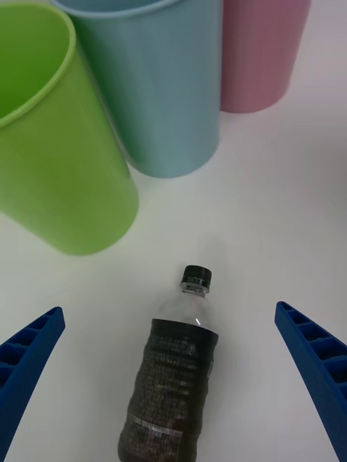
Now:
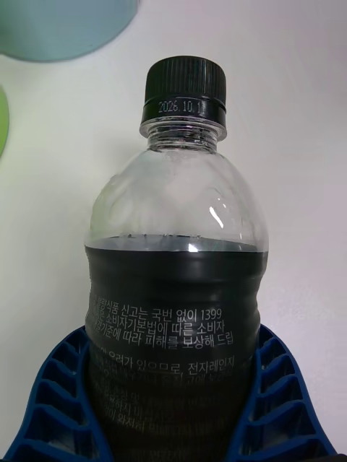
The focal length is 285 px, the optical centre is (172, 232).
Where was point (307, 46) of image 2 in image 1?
[311, 181]
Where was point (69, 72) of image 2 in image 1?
[171, 184]
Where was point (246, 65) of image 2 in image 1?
[272, 188]
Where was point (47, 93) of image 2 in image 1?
[159, 194]
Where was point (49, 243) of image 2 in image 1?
[149, 274]
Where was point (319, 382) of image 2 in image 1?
[290, 378]
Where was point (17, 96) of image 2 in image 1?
[143, 194]
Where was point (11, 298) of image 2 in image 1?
[126, 299]
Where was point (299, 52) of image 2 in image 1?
[306, 184]
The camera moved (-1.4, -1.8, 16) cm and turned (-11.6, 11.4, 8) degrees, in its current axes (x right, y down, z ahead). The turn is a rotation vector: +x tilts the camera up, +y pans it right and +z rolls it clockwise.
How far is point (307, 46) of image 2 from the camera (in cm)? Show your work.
Match in image 1: (311, 181)
Lens distortion: small
Corrected for the turn = (311, 181) rotated by (11.6, -11.4, -8) degrees = (240, 109)
Disparity in x = 240 - 307 = -67 px
Pixels from centre = 240 - 172 = 68 px
Depth = (focal length * move right - pixels from centre * move ahead) / disparity = (285 * (-1.4) - 68 * 16) / (-67) = (-399 - 1088) / (-67) = -1487 / (-67) = 22.2 cm
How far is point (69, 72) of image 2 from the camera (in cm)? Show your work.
Match in image 1: (171, 184)
Lens distortion: small
Corrected for the turn = (171, 184) rotated by (11.6, -11.4, -8) degrees = (100, 125)
Disparity in y = 125 - 72 = 53 px
Pixels from centre = 125 - 232 = -107 px
Depth = (focal length * move down - pixels from centre * move ahead) / disparity = (285 * (-1.8) - (-107) * 16) / 53 = (-513 - (-1712)) / 53 = 1199 / 53 = 22.6 cm
